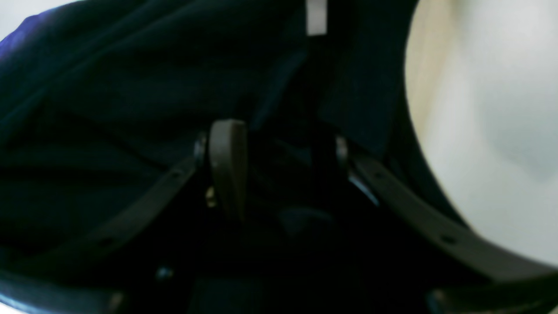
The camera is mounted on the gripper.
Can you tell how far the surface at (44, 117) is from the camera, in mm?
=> 130
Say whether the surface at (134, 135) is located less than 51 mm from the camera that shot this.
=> no
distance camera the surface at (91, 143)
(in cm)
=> 12.9
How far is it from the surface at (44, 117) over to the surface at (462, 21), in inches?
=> 8.9
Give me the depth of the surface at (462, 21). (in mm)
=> 118
